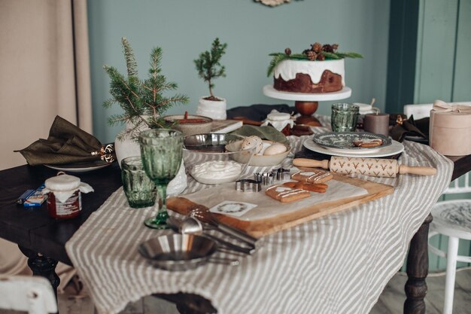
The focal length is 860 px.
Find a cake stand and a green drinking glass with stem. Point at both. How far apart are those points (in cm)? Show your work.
Cake stand: pixel (307, 102), depth: about 270.5 cm
Green drinking glass with stem: pixel (161, 166), depth: about 173.9 cm
Difference across the image: about 42.3 cm
Depth difference = 270.5 - 173.9 = 96.6 cm
Straight-line distance = sqrt(difference across the image^2 + depth difference^2) = sqrt(42.3^2 + 96.6^2) = 105.5 cm
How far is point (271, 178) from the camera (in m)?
1.997
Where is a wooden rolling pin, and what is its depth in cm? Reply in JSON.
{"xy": [363, 166], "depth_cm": 207.2}
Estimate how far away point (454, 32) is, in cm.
323.0
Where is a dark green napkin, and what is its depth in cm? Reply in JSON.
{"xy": [63, 146], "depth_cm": 215.0}
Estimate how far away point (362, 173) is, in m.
2.079
